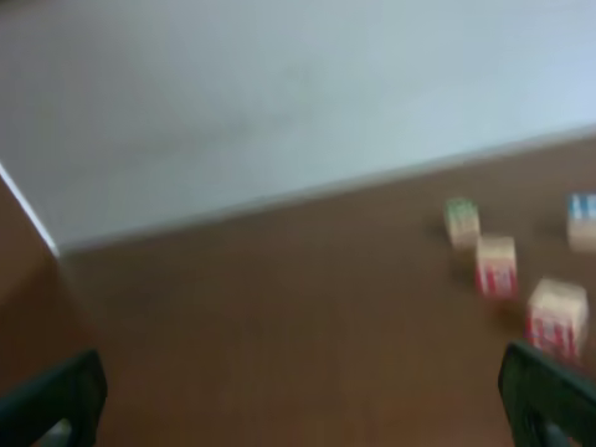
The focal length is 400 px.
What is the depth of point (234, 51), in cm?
54.6
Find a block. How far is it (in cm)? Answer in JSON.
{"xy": [496, 253], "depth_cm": 34.4}
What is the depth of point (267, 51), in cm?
54.4
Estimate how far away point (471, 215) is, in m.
0.414
